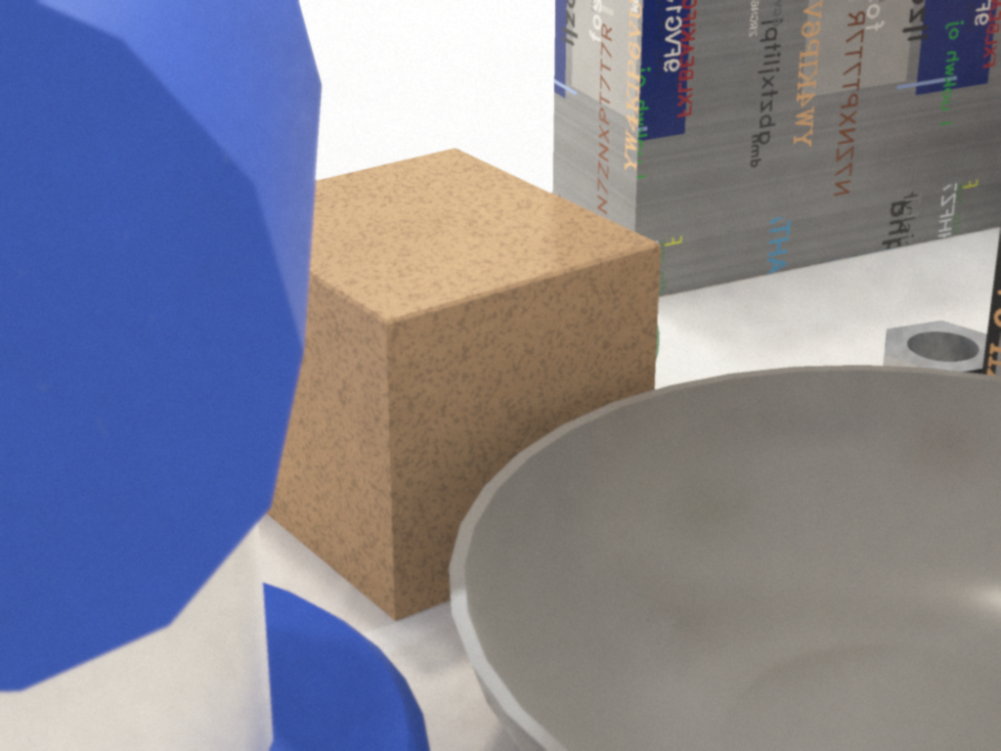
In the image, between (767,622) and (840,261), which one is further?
(840,261)

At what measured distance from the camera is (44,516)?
24.9 cm

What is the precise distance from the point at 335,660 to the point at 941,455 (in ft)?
0.546

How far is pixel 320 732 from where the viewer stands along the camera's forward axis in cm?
34.1

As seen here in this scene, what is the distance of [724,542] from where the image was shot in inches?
17.20

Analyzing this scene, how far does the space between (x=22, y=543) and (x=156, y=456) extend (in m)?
0.023

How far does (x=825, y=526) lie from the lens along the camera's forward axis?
1.454ft

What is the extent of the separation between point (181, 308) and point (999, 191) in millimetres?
471

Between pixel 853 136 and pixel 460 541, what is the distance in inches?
11.38

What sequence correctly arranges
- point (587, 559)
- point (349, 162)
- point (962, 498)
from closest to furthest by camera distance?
point (587, 559) → point (962, 498) → point (349, 162)

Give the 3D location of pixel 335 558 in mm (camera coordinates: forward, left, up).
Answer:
(452, 40, -45)

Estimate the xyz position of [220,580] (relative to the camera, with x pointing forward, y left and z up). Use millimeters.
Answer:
(301, 45, -33)

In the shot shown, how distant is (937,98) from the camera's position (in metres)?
0.623

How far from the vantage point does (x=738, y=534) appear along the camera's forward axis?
43.9 centimetres

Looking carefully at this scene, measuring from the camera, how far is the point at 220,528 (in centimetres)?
25.2

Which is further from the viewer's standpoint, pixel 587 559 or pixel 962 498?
pixel 962 498

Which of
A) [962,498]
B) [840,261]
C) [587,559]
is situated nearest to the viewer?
[587,559]

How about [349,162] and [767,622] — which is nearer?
[767,622]

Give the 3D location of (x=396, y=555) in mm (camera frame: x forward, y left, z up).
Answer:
(428, 24, -41)

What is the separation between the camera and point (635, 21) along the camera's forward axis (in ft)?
1.847

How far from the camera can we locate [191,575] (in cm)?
25.5

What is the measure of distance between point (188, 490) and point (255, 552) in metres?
0.071

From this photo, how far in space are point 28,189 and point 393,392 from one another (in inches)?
7.30
